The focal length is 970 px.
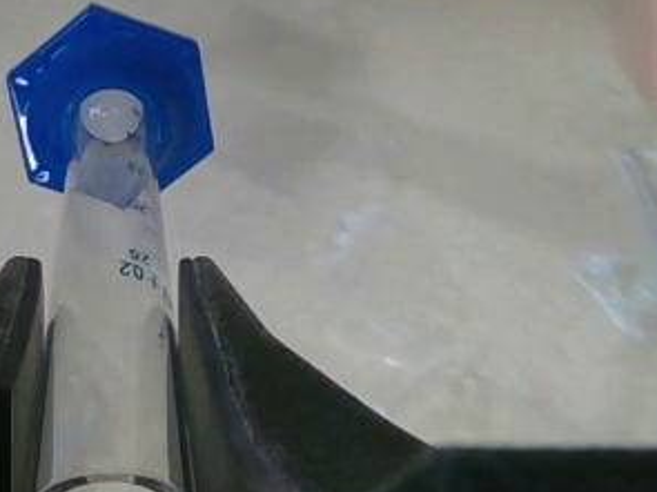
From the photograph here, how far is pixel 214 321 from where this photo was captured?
0.364ft

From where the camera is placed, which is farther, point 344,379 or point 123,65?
point 344,379

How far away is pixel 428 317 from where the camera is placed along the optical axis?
0.326 m

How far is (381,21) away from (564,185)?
0.073 m

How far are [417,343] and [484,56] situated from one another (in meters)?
0.094

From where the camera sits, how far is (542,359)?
323mm

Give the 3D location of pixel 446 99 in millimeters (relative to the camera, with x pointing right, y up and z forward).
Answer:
(34, 45, 306)

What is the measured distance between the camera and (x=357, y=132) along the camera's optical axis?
12.33 inches

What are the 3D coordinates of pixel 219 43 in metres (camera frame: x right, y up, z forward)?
(-0.036, 0.066, 0.313)

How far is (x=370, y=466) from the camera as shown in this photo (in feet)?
0.250

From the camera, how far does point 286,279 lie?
331 millimetres

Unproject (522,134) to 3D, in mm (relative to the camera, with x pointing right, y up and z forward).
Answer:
(56, 34, 305)

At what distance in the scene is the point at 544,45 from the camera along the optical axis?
0.297 meters

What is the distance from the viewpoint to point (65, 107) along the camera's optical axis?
0.238m

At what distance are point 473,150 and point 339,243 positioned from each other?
2.03 inches

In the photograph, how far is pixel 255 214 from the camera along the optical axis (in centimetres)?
32.7

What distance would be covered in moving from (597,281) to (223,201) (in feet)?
0.386

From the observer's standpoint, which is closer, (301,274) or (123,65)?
(123,65)

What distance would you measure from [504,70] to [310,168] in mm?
66

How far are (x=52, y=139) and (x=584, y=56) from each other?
0.511 ft
